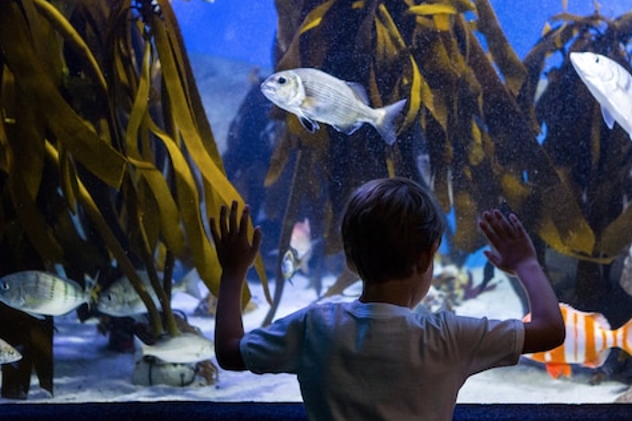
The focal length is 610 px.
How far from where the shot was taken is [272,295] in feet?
13.0

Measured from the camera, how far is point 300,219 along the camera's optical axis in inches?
148

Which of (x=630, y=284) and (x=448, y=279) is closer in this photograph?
(x=630, y=284)

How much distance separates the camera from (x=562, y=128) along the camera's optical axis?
3.55m

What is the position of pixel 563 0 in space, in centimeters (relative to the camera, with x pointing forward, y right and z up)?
(348, 145, 123)

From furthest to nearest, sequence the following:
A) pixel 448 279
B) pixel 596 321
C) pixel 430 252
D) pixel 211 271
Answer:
pixel 448 279 → pixel 211 271 → pixel 596 321 → pixel 430 252

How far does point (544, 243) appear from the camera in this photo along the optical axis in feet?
11.7

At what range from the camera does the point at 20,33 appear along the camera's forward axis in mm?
3325

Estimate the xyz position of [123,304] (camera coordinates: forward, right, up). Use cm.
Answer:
(345, -105, -51)

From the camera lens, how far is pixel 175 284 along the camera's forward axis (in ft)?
12.2

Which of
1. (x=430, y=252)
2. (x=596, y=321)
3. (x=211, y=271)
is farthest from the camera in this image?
(x=211, y=271)

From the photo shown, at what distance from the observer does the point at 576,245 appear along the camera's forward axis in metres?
3.53

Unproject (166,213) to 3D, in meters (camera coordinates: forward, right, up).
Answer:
(3.34, -0.80, -0.02)

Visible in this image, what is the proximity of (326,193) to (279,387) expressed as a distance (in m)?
1.13

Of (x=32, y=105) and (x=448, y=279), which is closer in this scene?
(x=32, y=105)

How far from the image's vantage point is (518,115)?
3515 mm

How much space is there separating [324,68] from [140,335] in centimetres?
183

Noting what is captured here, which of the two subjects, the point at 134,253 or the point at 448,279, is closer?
the point at 134,253

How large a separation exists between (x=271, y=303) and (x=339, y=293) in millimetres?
409

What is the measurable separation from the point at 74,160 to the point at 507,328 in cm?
286

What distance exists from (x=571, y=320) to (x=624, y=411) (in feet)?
1.73

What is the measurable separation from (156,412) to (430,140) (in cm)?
201

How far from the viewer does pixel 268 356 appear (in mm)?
1419
